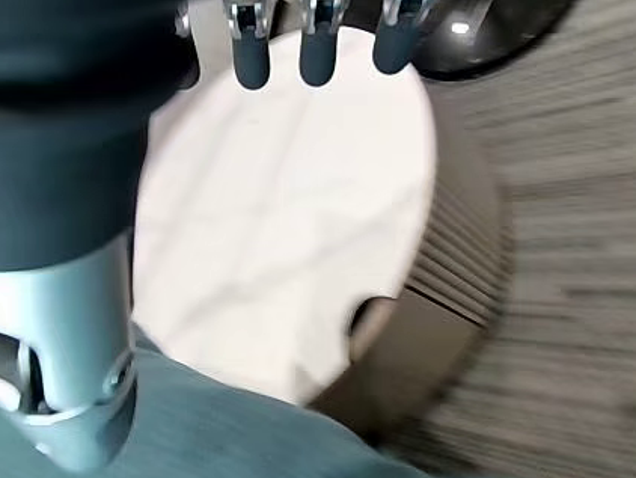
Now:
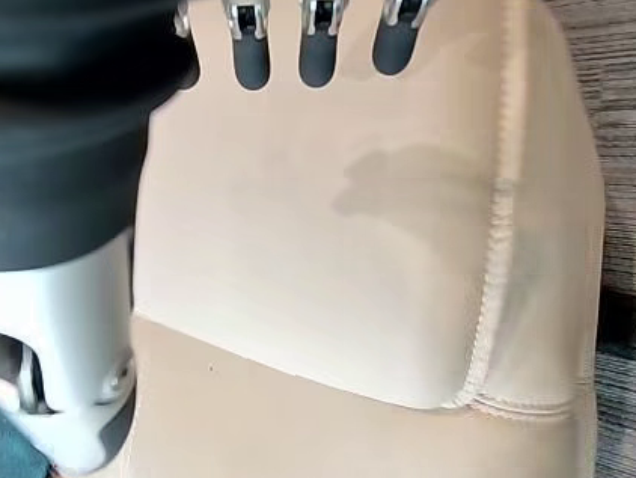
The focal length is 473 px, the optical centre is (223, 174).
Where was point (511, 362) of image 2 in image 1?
out of view
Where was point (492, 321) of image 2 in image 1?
out of view
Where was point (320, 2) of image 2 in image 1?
on the gripper
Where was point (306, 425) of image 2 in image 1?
out of view
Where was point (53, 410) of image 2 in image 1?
on the gripper
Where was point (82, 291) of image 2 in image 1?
on the gripper
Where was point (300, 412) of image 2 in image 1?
out of view
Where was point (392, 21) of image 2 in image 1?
on the gripper
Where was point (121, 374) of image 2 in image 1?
on the gripper
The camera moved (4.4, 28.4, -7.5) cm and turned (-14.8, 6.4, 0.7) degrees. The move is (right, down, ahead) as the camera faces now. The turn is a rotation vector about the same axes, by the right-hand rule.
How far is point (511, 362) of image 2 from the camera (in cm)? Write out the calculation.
Match in image 1: out of view, so can't triangulate
Depth by eye ~ 25.7 cm
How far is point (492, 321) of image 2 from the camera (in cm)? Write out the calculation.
Match in image 1: out of view, so can't triangulate
Depth by eye ~ 22.3 cm
